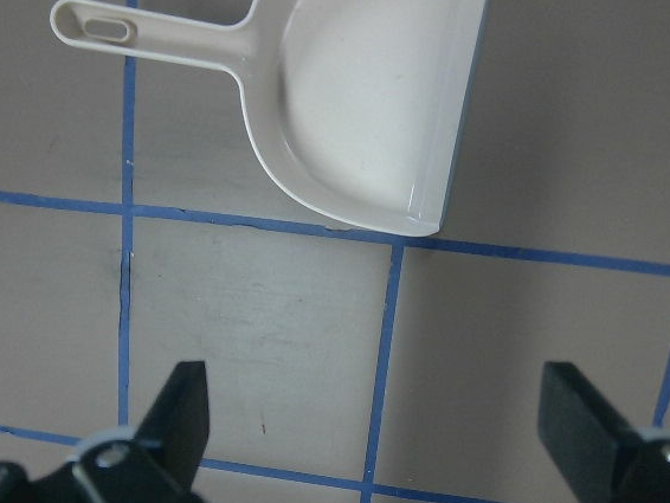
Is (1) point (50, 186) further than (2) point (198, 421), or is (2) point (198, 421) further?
(1) point (50, 186)

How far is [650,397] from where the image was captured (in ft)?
1.50

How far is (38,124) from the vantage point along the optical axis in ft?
1.55

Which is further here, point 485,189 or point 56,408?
point 56,408

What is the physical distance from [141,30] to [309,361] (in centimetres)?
29.1

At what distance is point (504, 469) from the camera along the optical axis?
0.47 metres

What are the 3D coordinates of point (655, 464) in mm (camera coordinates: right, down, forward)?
(57, 38, 97)

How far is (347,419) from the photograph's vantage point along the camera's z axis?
1.579 feet

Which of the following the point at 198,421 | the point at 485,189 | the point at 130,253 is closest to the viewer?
the point at 198,421

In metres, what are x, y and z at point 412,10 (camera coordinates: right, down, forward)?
(0.062, -0.193, 0.438)

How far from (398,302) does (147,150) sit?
0.25 m

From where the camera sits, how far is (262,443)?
491 mm

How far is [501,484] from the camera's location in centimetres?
47.6

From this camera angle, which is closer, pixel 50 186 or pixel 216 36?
pixel 216 36

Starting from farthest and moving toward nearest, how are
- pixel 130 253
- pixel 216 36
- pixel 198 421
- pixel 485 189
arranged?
pixel 130 253, pixel 485 189, pixel 216 36, pixel 198 421

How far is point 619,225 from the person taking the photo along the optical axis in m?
0.45

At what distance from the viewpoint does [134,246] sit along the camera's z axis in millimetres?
480

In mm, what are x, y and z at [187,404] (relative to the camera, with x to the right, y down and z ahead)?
(-33, 34, 123)

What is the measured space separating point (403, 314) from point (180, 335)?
197 mm

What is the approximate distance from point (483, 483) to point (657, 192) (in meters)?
0.28

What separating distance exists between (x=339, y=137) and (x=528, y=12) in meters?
0.18

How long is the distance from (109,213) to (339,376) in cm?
24.6

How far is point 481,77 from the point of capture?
44.1 cm
